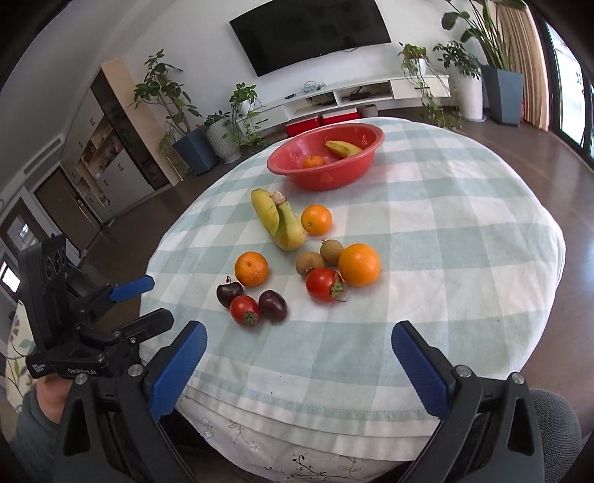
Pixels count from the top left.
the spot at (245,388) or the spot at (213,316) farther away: The spot at (213,316)
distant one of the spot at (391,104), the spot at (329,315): The spot at (391,104)
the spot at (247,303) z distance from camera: 20.2 cm
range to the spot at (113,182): 284.6 cm
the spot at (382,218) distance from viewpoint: 24.4 cm
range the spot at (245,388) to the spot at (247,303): 7.8 cm
